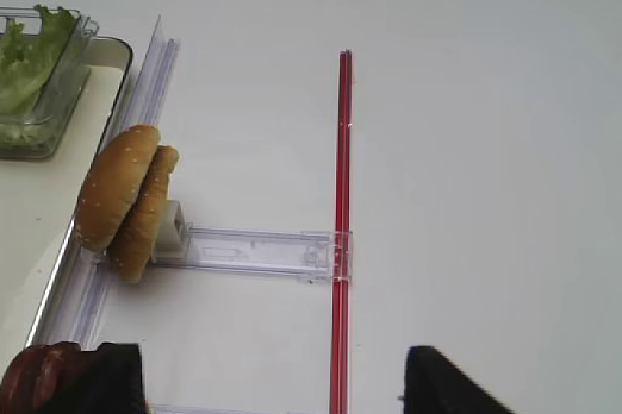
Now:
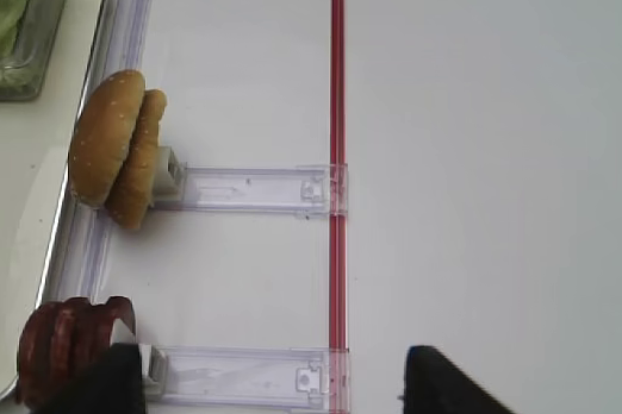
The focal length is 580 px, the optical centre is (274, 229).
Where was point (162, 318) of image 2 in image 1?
[154, 375]
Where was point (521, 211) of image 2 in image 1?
[526, 286]
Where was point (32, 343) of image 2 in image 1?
[16, 381]
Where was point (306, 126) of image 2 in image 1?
[312, 196]
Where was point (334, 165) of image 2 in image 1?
[339, 233]
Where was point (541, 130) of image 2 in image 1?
[542, 211]
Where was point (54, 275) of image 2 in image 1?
[45, 325]
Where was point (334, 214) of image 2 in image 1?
[337, 279]
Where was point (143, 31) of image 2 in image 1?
[160, 106]
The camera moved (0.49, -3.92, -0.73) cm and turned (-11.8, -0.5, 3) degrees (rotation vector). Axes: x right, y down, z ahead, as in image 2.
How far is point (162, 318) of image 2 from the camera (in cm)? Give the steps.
Same point in image 1: (154, 375)
Lens distortion: small
Without the rotation = (154, 375) rotated by (11.8, 0.5, -3) degrees = (167, 258)
Parallax in y = 258 - 318 = -60 px
Pixels from centre = 258 - 229 = 29 px
Depth = (focal length * move down - pixels from centre * move ahead) / parallax = (580 * (-3.92) - 29 * (-0.73)) / (-60) = (-2273.6 - (-21.17)) / (-60) = -2252.43 / (-60) = 37.5 cm
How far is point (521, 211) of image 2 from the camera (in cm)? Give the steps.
Same point in image 1: (526, 286)
Lens distortion: small
Without the rotation = (526, 286) rotated by (11.8, 0.5, -3) degrees = (532, 153)
Parallax in y = 153 - 211 = -58 px
Pixels from centre = 153 - 229 = -76 px
Depth = (focal length * move down - pixels from centre * move ahead) / parallax = (580 * (-3.92) - (-76) * (-0.73)) / (-58) = (-2273.6 - 55.48) / (-58) = -2329.08 / (-58) = 40.2 cm
